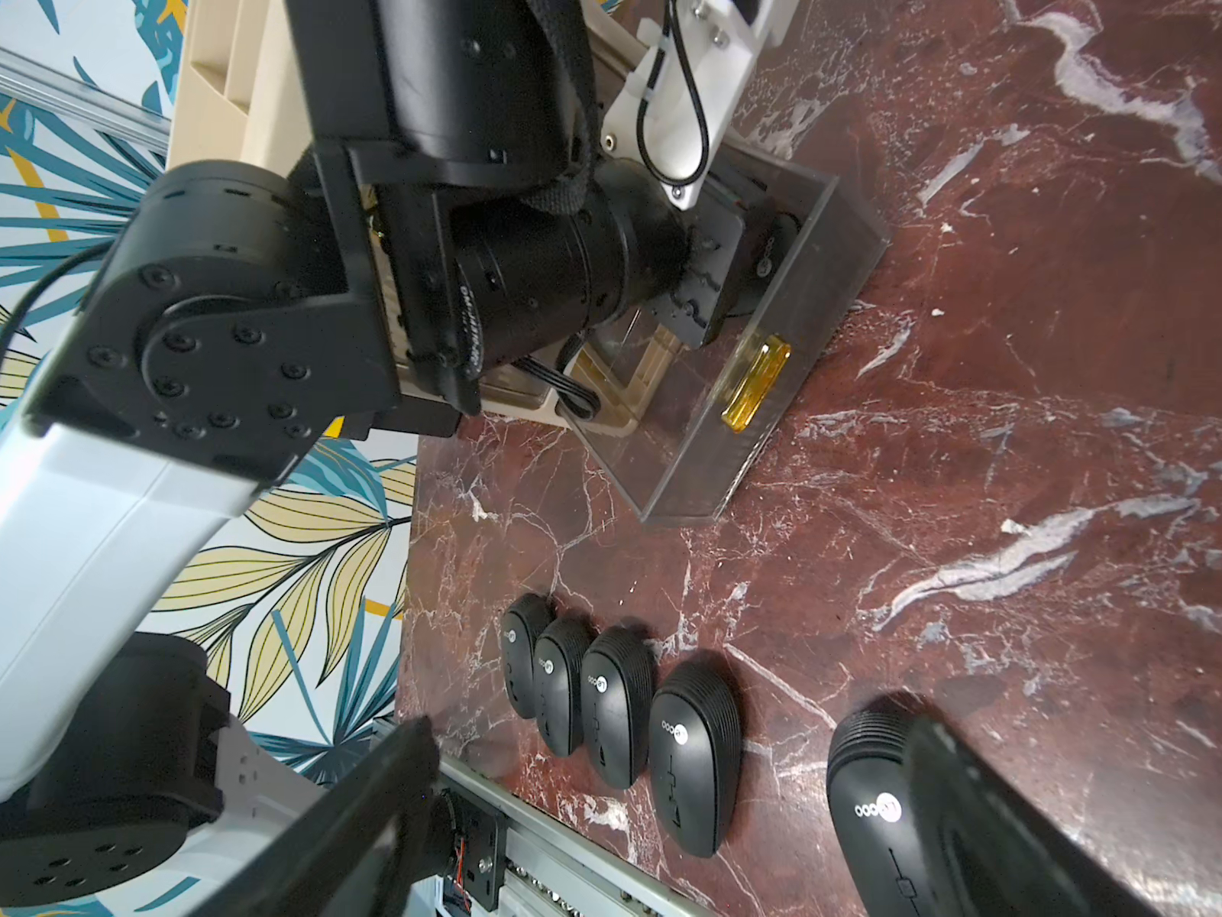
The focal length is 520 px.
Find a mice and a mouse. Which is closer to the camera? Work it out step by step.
Mice: pixel (528, 616), depth ≈ 44.5 cm
Mouse: pixel (696, 743), depth ≈ 29.1 cm
Depths: 29.1 < 44.5
Closer to the camera: mouse
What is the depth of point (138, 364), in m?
0.131
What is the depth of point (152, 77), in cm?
63.3
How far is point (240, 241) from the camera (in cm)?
13.5
